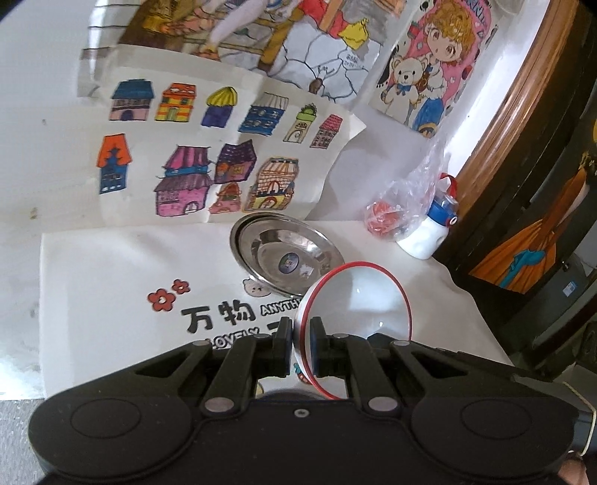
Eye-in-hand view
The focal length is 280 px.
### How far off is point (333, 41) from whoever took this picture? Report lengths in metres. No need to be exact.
0.28 metres

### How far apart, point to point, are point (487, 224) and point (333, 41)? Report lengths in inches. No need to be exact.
28 inches

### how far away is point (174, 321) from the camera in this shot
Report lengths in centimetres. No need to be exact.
27 centimetres

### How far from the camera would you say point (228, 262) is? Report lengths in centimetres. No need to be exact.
37 centimetres

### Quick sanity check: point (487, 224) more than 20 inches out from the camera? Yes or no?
Yes

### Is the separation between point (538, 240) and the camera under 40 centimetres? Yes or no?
No

